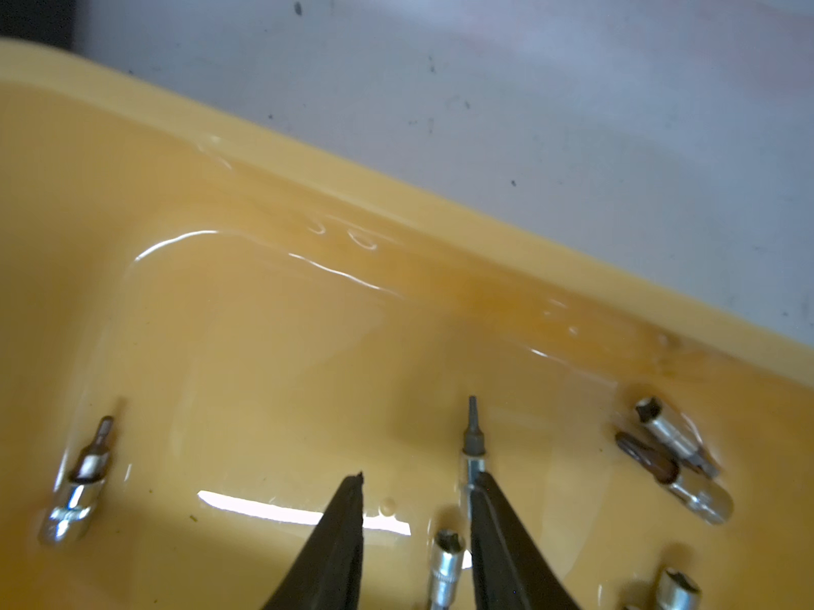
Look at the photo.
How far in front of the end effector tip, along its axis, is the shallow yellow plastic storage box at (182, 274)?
3.9 centimetres
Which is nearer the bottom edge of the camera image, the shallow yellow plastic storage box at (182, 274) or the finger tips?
the finger tips
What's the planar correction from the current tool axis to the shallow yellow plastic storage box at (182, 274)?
left by 7.6 centimetres; up by 4.5 centimetres
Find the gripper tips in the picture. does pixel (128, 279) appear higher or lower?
higher
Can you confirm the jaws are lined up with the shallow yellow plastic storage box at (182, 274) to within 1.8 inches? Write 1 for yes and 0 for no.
0
